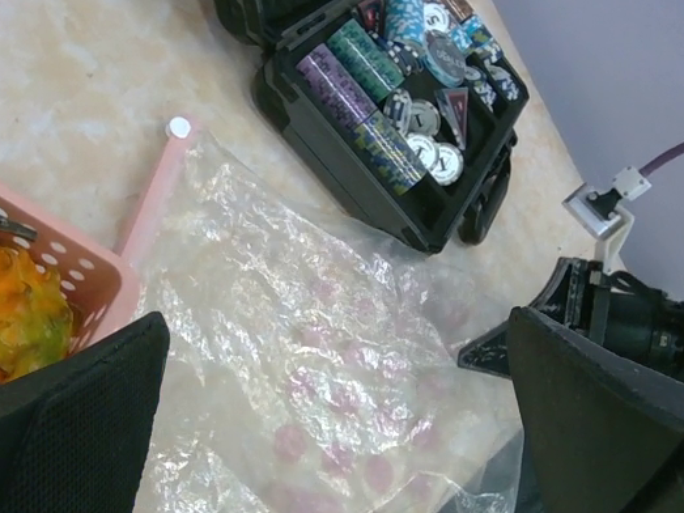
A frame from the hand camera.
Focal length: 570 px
[INFO] the spot at pixel (437, 16) distance from viewpoint: 57.5 centimetres
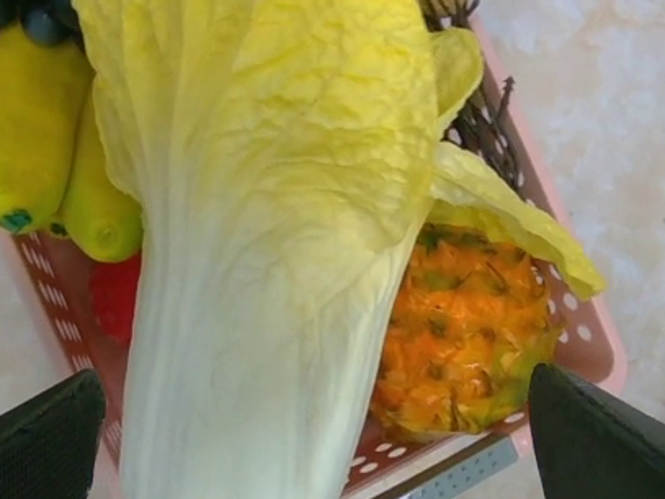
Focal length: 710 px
[INFO] the spot at pixel (556, 293) distance from viewpoint: 31.2 centimetres
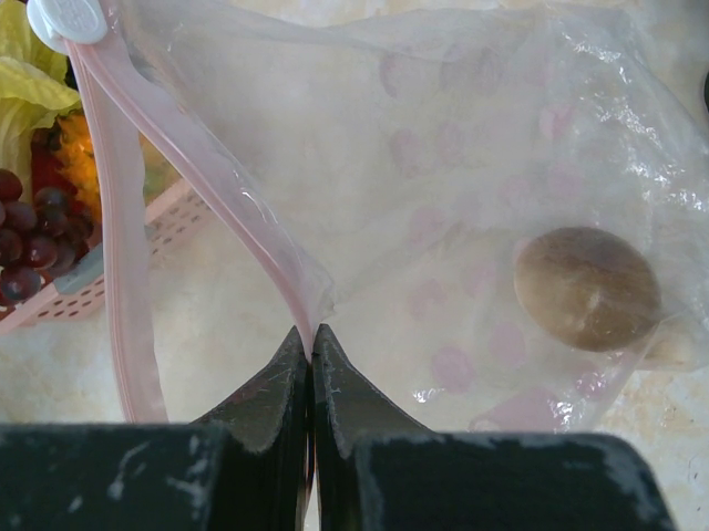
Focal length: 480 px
[INFO] the spot at pixel (252, 428) distance from viewpoint: 7.3 centimetres
